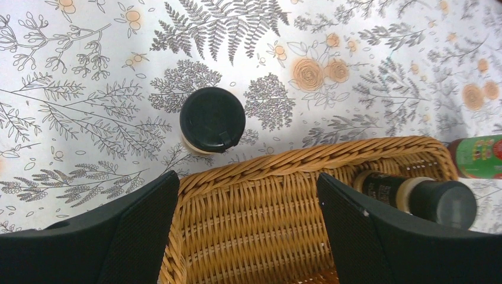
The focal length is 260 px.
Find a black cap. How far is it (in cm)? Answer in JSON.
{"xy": [211, 115], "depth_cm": 15.5}
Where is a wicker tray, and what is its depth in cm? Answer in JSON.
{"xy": [248, 236], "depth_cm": 25.3}
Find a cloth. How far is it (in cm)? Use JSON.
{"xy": [342, 70], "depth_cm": 30.8}
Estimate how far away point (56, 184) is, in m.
0.220
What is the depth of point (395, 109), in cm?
32.4
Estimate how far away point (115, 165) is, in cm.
23.4
